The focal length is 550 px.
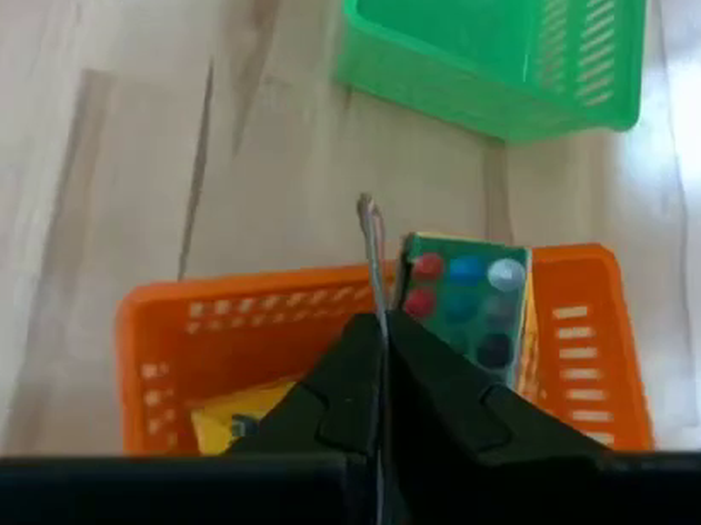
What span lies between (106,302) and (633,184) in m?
0.238

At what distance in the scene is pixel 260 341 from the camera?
183mm

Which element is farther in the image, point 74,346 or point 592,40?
point 592,40

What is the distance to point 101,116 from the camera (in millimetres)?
195

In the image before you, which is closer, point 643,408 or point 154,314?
point 154,314

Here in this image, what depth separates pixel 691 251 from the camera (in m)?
0.272

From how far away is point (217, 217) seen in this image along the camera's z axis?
202 mm

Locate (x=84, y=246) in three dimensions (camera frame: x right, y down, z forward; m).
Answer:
(-0.090, -0.006, 0.186)

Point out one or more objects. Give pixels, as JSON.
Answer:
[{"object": "printed box", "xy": [471, 300]}]

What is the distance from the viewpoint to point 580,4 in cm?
23.6

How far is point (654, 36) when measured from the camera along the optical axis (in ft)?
0.952

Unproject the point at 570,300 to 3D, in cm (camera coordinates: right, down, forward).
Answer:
(7.3, 1.3, 18.5)

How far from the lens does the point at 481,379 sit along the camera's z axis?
77mm

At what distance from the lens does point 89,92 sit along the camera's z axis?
0.639 feet

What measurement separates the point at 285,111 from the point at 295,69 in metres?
0.019

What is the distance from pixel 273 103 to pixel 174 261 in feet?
0.240

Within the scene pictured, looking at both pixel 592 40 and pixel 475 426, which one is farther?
pixel 592 40

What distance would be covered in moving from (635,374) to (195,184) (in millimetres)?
160
